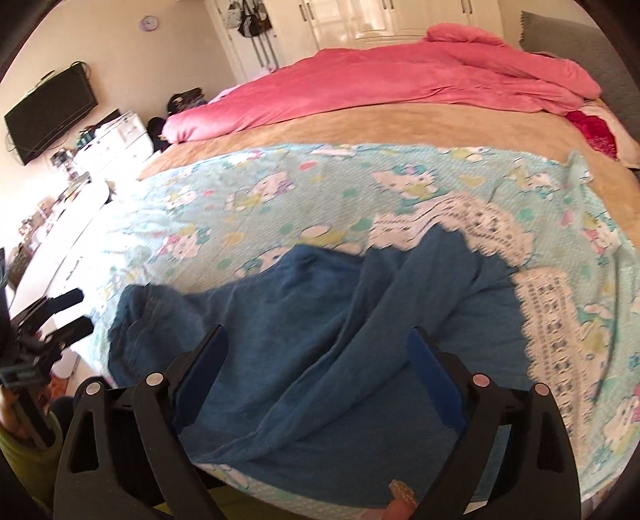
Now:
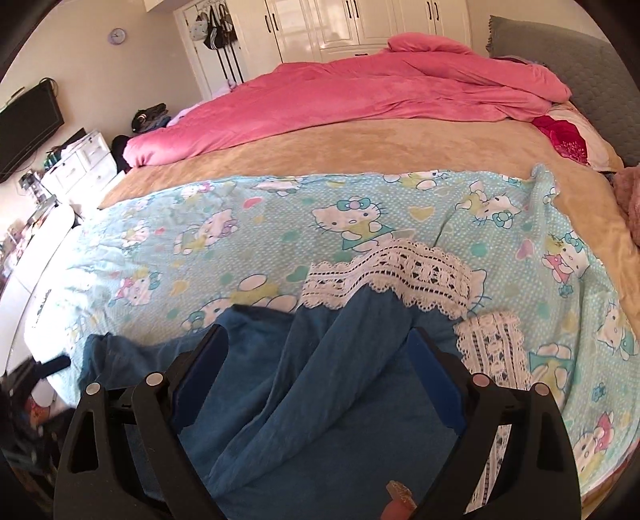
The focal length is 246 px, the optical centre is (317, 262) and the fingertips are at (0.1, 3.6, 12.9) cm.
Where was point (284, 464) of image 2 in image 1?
[355, 408]
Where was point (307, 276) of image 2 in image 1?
[373, 225]
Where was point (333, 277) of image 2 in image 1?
[399, 225]
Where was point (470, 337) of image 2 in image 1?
[526, 286]
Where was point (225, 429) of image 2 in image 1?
[283, 374]
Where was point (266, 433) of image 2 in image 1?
[339, 370]
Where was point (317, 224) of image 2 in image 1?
[376, 184]
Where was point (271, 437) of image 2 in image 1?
[345, 374]
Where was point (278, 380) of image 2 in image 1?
[353, 312]
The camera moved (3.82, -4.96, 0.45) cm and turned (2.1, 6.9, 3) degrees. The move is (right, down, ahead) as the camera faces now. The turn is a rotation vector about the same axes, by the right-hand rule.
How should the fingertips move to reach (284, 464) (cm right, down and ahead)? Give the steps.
Match in image 1: (355, 408)
Lens distortion: too large to triangulate
Depth ≈ 14.7 cm
Right of the camera ≈ -2.6 cm
Down from the camera ≈ 16.2 cm
Offset = (right, down, depth) - fingertips = (-2.6, 16.2, 14.7) - (0.1, 3.6, 12.9) = (-2.7, 12.6, 1.8) cm
Is that point where the fingertips would close? no
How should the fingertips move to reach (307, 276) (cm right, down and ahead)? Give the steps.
Match in image 1: (373, 225)
Lens distortion: small
Without the rotation = (373, 225) rotated by (-2.1, -6.9, -3) degrees = (341, 233)
Parallax in y = 233 - 276 = -43 px
Pixels from centre = 233 - 262 = -29 px
Depth = (focal length * move down - pixels from centre * move ahead) / parallax = (246 * (-4.96) - (-29) * 0.45) / (-43) = (-1220.16 - (-13.05)) / (-43) = -1207.11 / (-43) = 28.1 cm
Right of the camera = (x - centre x) * depth / focal length = (307 - 317) * 28.1 / 246 = -1.1 cm
Down from the camera = (y - centre y) * depth / focal length = (276 - 262) * 28.1 / 246 = 1.6 cm
Offset = (right, down, depth) - fingertips = (-1.1, 1.6, 28.1) - (0.1, 3.6, 12.9) = (-1.2, -2.0, 15.2) cm
Is that point where the fingertips would close? no
